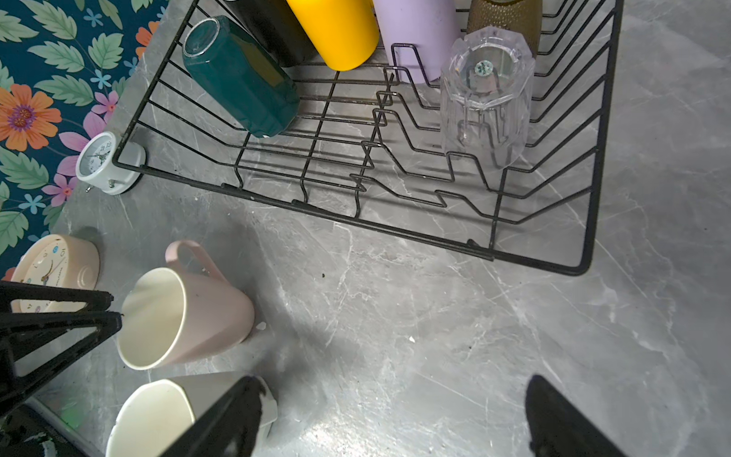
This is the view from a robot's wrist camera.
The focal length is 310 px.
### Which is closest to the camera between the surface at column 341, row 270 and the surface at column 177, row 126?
surface at column 341, row 270

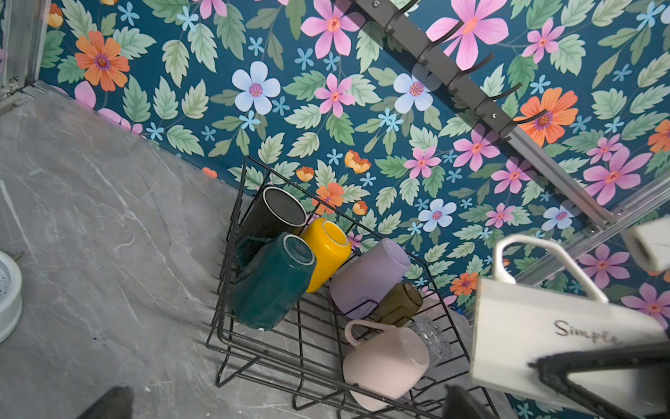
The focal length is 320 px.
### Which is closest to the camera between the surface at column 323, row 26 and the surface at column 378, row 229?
surface at column 323, row 26

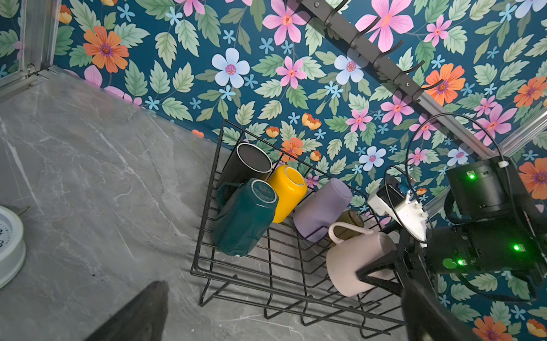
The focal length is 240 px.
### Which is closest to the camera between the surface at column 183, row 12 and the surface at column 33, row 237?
surface at column 33, row 237

